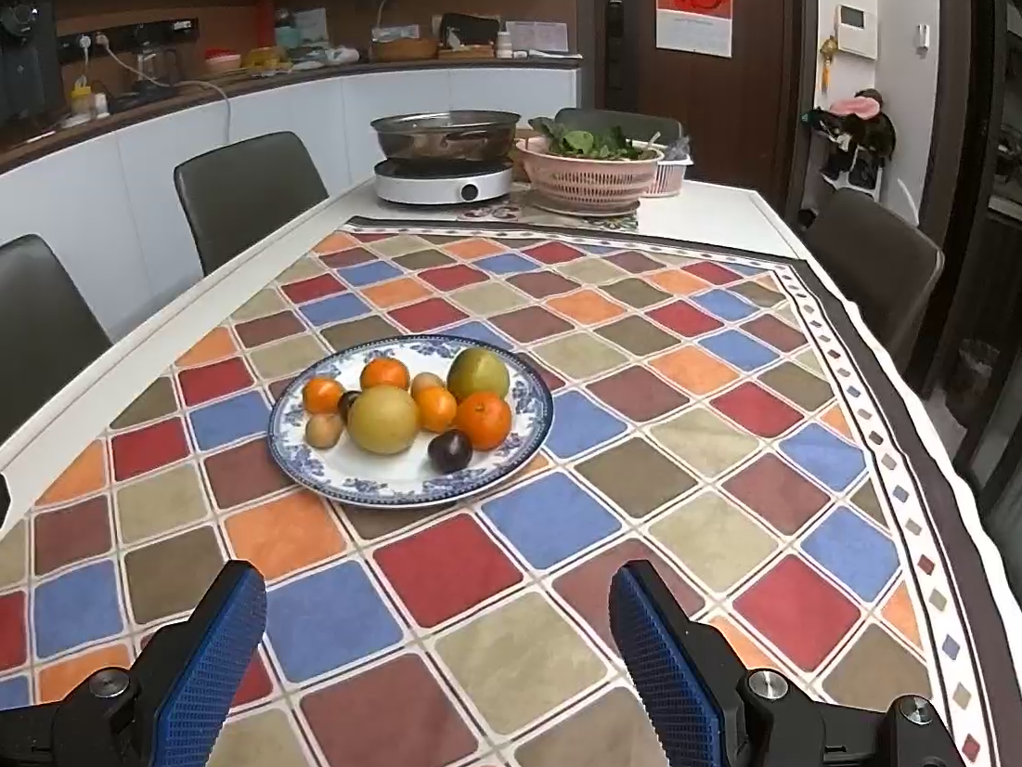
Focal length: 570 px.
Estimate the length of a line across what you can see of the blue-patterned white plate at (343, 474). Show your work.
Real span ~ 21.5 cm
Opposite edges: (267, 435), (552, 407)
Span in the image = sqrt((552 - 267)**2 + (435 - 407)**2) = 286 px
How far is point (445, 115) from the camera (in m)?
0.99
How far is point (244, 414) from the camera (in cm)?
46.4
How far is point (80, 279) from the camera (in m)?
1.02
